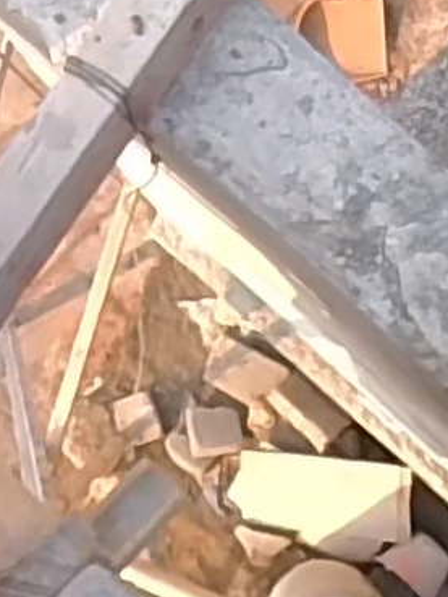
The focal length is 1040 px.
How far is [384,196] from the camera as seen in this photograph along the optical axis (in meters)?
0.71

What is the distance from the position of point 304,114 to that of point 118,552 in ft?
1.04

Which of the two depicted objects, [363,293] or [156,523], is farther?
[363,293]

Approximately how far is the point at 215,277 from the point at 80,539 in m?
2.35

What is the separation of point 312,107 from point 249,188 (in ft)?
0.24

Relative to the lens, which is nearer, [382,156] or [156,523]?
[156,523]

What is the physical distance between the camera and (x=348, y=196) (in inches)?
28.21

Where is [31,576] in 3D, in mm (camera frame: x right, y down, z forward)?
(-104, 151, 584)

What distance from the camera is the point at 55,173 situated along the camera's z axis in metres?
0.68

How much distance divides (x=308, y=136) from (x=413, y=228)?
9.8 cm

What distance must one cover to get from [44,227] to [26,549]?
0.21m

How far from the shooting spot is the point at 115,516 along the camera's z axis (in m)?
0.66

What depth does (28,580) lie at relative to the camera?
585mm

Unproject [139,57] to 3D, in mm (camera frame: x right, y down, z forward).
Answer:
(-54, -157, 678)

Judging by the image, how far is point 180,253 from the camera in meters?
2.98

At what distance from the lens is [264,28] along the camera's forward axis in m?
0.73

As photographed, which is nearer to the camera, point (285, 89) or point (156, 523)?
point (156, 523)

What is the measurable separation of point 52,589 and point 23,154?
27.4 centimetres

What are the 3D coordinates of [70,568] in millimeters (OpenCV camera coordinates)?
(-82, 145, 577)

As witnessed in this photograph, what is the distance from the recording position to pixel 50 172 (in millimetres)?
679

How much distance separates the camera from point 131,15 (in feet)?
2.24
